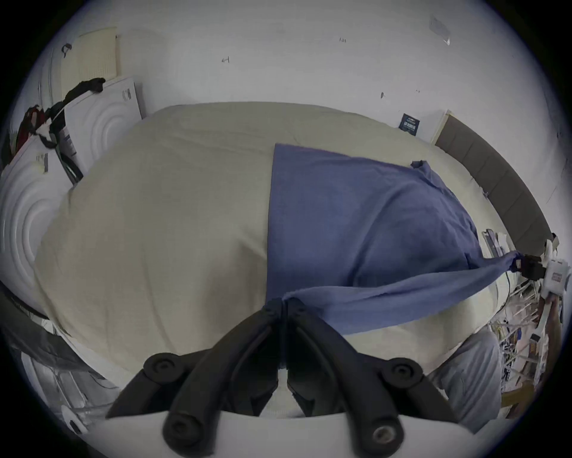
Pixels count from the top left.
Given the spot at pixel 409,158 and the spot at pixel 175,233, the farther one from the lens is the spot at pixel 409,158.
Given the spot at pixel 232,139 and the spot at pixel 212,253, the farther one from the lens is the spot at pixel 232,139.
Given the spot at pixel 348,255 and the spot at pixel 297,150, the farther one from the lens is the spot at pixel 297,150.
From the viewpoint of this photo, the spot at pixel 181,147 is 368 millimeters away.
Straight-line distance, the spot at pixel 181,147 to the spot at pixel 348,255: 476 millimeters.
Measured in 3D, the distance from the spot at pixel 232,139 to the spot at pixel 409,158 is 644 millimeters.
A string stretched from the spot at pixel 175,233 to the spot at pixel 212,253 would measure 74 millimeters.
